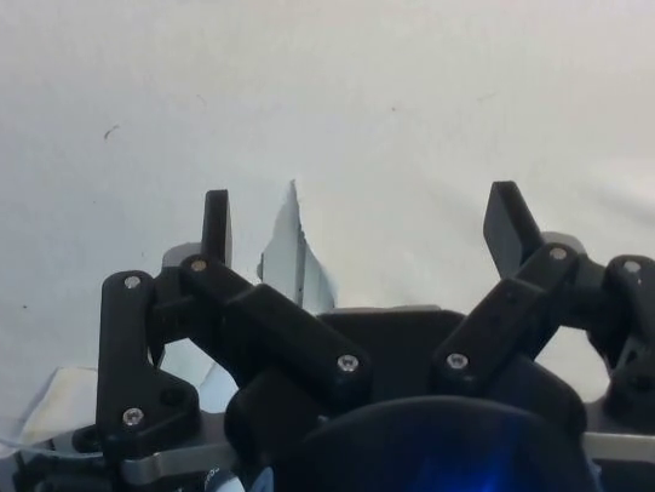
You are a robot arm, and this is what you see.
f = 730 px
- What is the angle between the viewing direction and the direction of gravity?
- 40 deg
